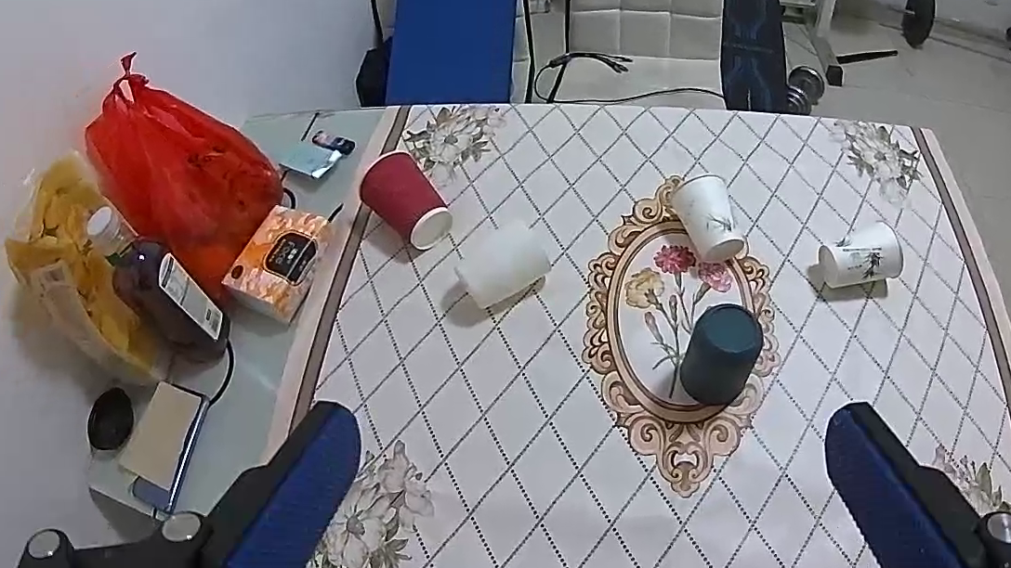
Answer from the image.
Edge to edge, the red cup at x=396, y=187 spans seven centimetres.
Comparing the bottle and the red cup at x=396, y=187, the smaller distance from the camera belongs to the bottle.
